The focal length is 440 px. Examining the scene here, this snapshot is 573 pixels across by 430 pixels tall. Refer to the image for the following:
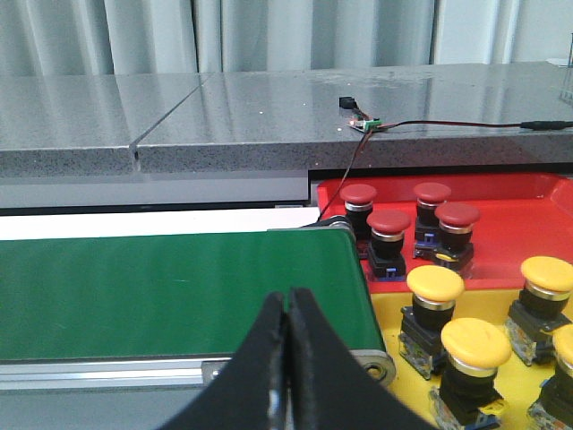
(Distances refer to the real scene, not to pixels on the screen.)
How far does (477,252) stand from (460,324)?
233mm

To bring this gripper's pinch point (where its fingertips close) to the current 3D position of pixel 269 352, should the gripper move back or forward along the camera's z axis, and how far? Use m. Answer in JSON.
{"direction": "back", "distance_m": 0.035}

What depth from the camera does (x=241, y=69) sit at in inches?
45.40

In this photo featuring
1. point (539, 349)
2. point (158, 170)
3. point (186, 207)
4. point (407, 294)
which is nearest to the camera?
point (539, 349)

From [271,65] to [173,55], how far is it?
25.4cm

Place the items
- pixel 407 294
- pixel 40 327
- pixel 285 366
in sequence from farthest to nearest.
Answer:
pixel 407 294
pixel 40 327
pixel 285 366

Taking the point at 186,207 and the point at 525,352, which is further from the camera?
the point at 186,207

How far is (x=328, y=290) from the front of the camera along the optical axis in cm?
31.7

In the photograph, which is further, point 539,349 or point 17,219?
point 17,219

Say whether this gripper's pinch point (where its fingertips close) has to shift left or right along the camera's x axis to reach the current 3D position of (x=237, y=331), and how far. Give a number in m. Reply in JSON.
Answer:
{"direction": "left", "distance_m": 0.032}

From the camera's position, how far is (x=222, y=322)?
0.954ft

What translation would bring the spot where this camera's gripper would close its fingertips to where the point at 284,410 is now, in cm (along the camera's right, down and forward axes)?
(-0.3, 0.0, -4.7)

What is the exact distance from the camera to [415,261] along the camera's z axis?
46.9cm

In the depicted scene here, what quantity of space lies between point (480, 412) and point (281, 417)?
0.251 m

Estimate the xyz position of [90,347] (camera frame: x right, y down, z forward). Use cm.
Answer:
(-11.9, 8.8, 27.4)

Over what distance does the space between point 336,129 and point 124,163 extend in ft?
0.925

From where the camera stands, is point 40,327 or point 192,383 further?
point 40,327

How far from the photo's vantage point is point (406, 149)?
558 mm

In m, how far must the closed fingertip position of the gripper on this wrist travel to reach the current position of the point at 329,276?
0.219

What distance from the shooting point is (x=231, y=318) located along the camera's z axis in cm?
29.3

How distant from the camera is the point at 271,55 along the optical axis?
1167 millimetres

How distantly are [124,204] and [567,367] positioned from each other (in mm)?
535

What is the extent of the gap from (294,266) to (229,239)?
71mm

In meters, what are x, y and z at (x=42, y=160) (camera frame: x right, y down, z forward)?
(-0.307, -0.056, 0.566)

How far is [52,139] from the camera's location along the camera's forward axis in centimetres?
59.8

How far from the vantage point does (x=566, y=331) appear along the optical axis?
25.8cm

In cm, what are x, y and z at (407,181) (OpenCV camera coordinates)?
(16.5, -3.1, 58.6)
